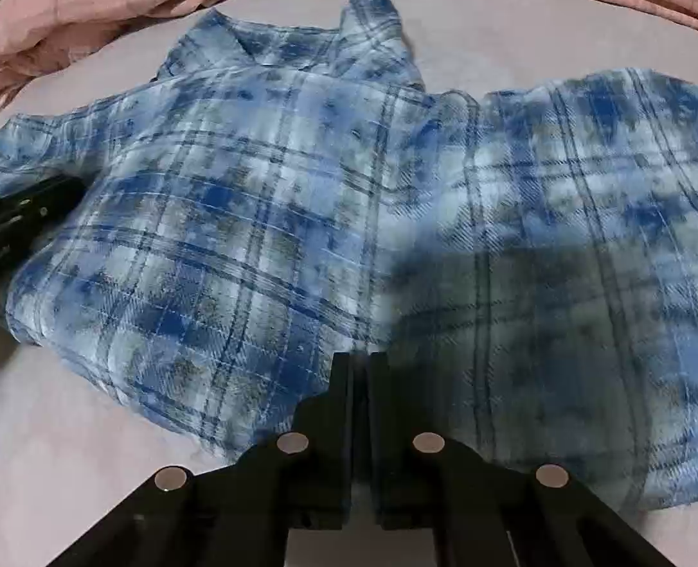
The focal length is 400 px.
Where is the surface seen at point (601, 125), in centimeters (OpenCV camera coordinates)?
(10.6, -6.6, 13.2)

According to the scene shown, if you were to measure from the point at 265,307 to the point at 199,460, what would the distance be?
0.058m

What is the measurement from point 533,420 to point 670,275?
0.230 feet

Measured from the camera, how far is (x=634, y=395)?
0.095 m

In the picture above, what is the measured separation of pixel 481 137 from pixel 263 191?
3.63 inches

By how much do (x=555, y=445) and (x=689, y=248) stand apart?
0.087 m

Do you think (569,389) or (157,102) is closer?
(569,389)

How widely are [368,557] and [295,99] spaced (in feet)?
0.583

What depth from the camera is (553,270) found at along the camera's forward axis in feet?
0.396

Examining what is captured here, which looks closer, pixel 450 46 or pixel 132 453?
pixel 132 453

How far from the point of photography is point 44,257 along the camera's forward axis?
0.469 feet

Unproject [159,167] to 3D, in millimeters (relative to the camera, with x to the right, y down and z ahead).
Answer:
(-83, -49, 152)

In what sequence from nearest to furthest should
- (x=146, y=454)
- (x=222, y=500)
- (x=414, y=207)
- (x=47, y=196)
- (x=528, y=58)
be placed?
1. (x=222, y=500)
2. (x=146, y=454)
3. (x=414, y=207)
4. (x=47, y=196)
5. (x=528, y=58)

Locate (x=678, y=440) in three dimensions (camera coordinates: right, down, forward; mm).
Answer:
(100, 50, 83)

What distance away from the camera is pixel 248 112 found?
0.160m

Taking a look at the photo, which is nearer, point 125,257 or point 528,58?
point 125,257

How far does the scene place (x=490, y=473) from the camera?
0.070 m

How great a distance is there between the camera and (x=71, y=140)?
0.225 m

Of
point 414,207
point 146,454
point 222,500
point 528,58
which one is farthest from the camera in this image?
point 528,58

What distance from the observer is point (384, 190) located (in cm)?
15.5

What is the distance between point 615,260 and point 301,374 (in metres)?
0.114

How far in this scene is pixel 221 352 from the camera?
122 millimetres

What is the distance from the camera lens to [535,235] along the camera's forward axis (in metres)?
0.127
